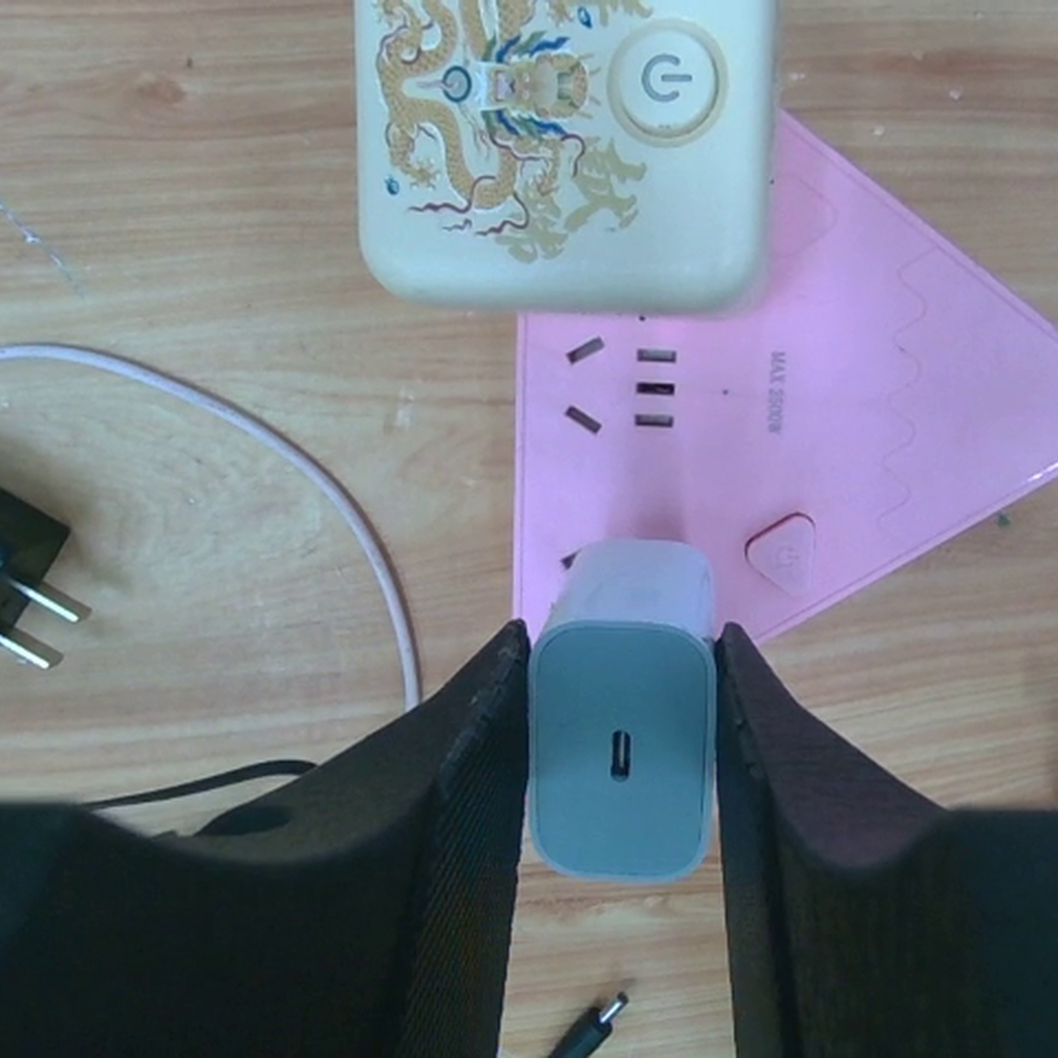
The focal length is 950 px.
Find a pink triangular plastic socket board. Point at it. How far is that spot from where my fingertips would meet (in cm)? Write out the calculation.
Where the fingertips would meet: at (625, 648), depth: about 14.9 cm
Pink triangular plastic socket board: at (812, 430), depth: about 19.0 cm
Forward = object depth - fingertip depth = 19.0 - 14.9 = 4.1 cm
Right of the fingertips: about 3.6 cm
Down from the fingertips: about -3.8 cm
Straight-line distance = sqrt(forward^2 + right^2 + down^2) = sqrt(4.1^2 + 3.6^2 + (-3.8)^2) = 6.6 cm
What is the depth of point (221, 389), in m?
0.213
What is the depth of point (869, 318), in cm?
18.5
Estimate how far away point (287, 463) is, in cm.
21.7
